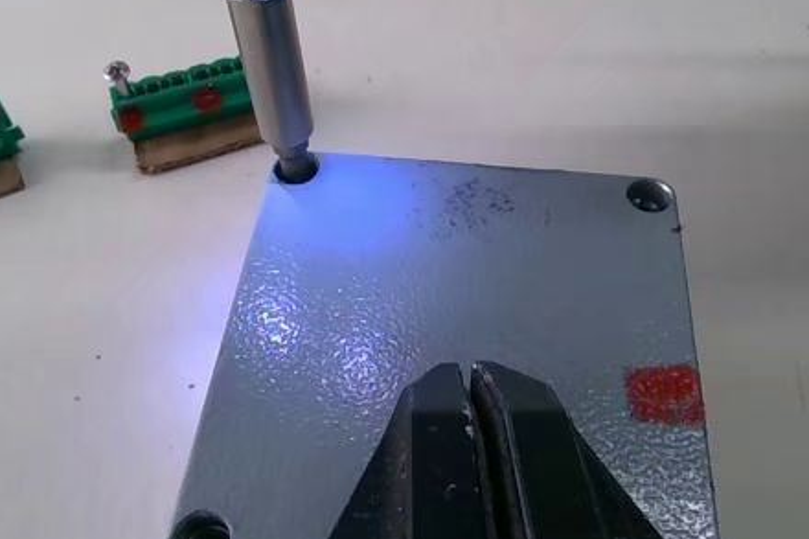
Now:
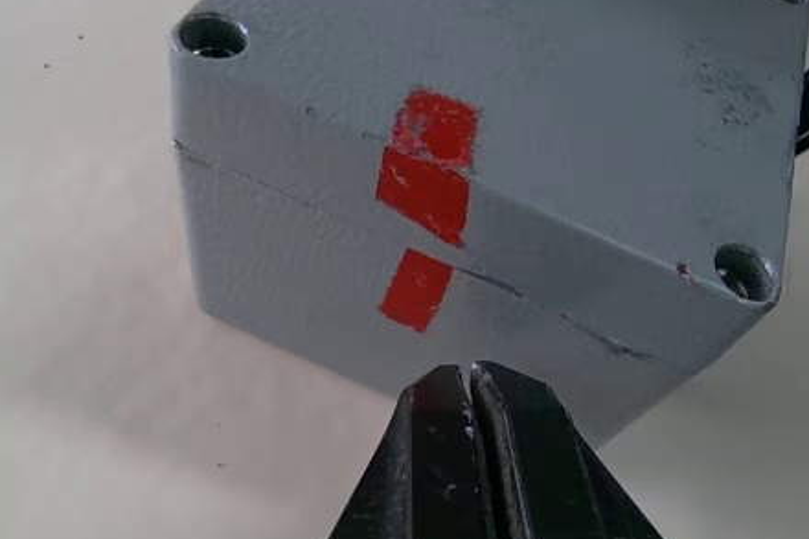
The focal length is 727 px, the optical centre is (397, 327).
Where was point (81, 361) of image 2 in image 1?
out of view
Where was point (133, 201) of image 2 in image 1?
hidden
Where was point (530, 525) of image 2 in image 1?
on the gripper
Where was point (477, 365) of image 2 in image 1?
on the gripper
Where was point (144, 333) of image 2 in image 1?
out of view
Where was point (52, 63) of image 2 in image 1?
[78, 394]
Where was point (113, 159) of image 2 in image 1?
[156, 478]
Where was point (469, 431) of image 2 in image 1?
on the gripper
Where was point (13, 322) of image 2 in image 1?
out of view
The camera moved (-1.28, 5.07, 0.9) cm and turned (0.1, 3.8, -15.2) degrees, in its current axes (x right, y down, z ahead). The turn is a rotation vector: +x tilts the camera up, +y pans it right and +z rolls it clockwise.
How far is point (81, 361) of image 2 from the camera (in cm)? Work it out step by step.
In image 1: out of view, so can't triangulate
Estimated depth ≈ 12.4 cm
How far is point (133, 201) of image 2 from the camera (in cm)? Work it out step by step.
In image 1: hidden, so can't triangulate
Estimated depth ≈ 14.1 cm
